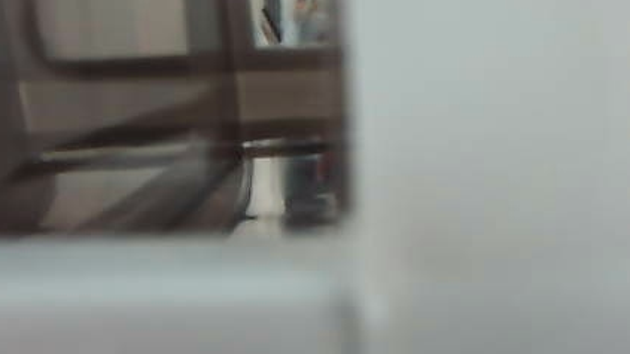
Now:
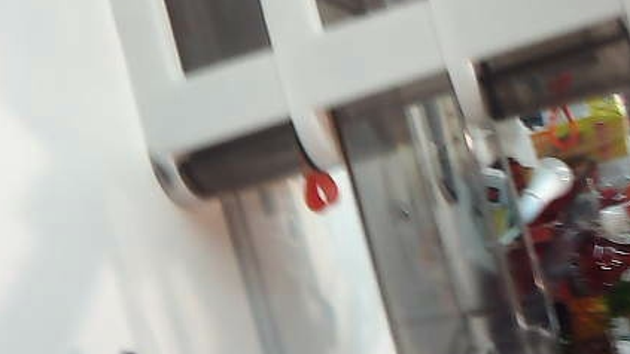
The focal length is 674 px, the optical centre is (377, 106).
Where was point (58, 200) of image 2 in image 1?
out of view
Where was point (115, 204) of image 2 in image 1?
out of view
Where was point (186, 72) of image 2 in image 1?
out of view
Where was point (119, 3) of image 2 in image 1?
out of view
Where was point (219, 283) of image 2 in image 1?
out of view
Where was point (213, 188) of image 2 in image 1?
out of view
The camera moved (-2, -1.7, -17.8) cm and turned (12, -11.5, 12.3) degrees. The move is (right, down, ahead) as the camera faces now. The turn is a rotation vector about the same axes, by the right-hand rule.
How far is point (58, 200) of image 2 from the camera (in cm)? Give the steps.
In image 1: out of view, so can't triangulate
Depth ≈ 17.3 cm
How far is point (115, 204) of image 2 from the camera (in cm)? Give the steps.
In image 1: out of view, so can't triangulate
Depth ≈ 19.3 cm
